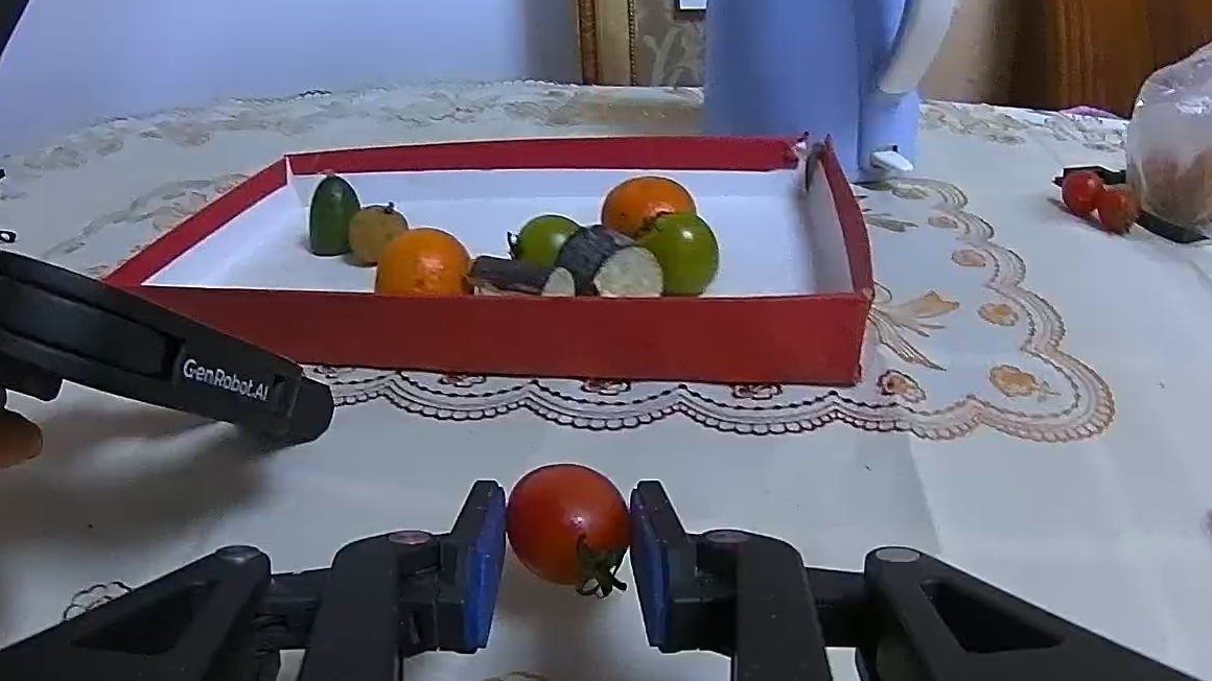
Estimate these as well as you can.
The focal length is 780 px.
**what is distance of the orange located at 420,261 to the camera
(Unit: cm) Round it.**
28cm

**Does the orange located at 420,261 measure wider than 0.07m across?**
No

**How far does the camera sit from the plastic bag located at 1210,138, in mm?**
312mm

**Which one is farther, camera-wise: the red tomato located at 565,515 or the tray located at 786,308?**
The tray

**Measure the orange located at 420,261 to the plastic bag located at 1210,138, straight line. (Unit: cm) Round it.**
41cm

